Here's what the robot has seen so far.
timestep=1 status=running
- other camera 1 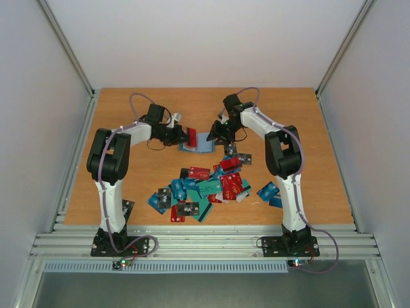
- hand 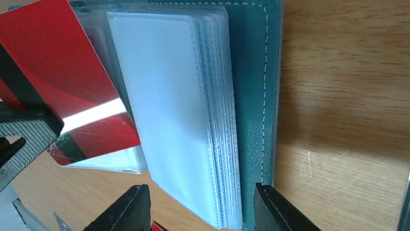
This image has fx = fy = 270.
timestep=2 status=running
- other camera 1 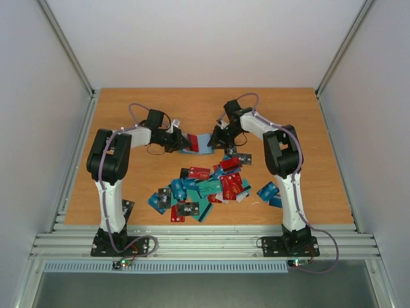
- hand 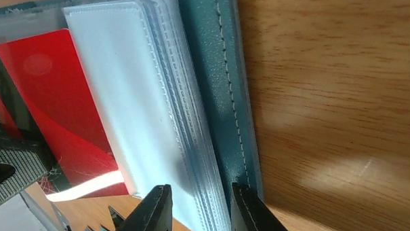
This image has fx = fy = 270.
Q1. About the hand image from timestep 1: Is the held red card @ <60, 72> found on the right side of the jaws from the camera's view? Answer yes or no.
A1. No.

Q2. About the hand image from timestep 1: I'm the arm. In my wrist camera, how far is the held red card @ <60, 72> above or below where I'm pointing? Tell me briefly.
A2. Approximately 0.031 m up.

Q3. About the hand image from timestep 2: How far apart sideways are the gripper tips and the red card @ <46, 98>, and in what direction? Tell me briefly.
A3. Close to 0.069 m to the left.

